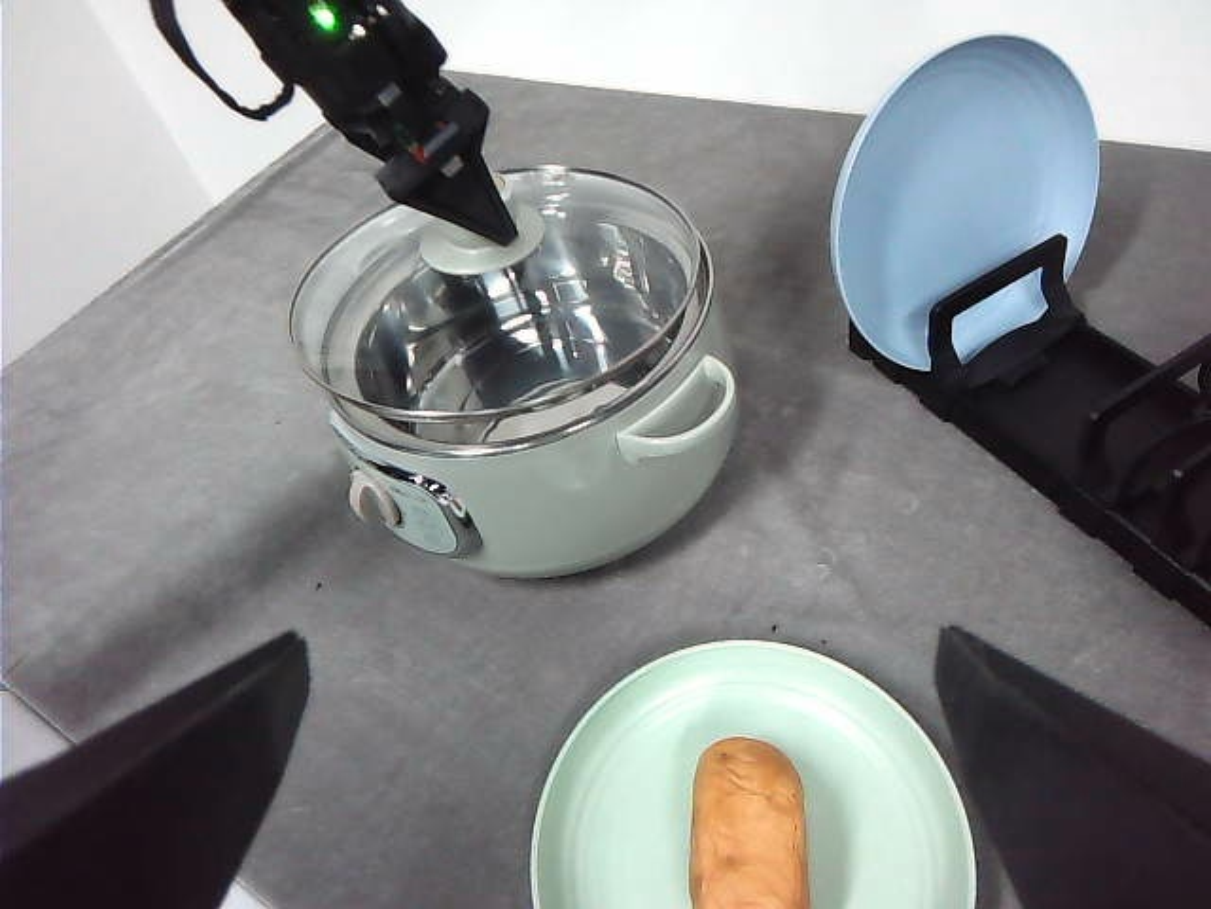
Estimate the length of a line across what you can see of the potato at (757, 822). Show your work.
True size ≈ 4.9 cm
Edge pixels: (691, 822), (805, 822)
Apparent size = 805 − 691 = 114 px
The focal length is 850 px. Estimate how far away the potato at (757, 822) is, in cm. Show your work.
Depth = focal length × true size ÷ apparent size = 850 × 4.9 ÷ 114 = 36.5 cm
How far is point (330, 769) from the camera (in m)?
0.484
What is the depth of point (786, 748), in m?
0.433
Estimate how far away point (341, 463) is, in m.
0.643
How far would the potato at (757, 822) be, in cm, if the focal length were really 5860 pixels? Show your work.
Depth = focal length × true size ÷ apparent size = 5860 × 4.9 ÷ 114 = 251.9 cm
